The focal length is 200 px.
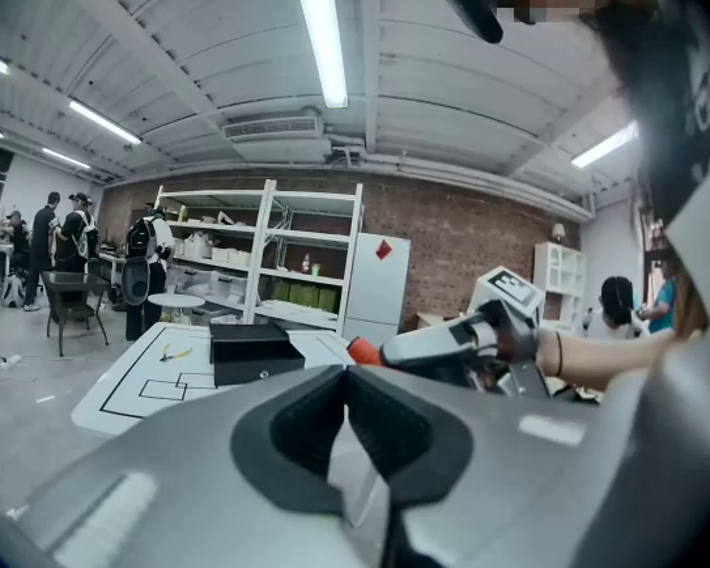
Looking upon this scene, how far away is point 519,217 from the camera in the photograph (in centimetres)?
244.8

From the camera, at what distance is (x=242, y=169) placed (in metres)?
2.562

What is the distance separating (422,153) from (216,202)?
3037 millimetres

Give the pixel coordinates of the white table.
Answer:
(140, 391)

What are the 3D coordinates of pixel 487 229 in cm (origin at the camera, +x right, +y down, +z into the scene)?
(187.2, -73.4, 245.4)

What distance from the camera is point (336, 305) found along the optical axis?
2.196m

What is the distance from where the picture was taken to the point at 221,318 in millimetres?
1950

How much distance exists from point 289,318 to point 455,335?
6.317 feet

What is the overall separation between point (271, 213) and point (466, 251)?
2709 mm

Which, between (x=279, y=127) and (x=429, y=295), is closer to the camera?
(x=279, y=127)

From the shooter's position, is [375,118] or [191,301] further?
[375,118]

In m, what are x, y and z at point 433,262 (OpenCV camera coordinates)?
(1.026, -0.272, 2.485)

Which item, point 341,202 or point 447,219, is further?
point 447,219

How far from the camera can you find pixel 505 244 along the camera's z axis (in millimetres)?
2453

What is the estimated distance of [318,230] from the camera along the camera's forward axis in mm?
2500

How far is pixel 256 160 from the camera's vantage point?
2.352 m

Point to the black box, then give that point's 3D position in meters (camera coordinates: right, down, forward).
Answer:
(255, 350), at (-0.306, 0.211, 0.558)

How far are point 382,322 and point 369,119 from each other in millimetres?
2095

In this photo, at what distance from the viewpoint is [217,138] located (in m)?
2.174
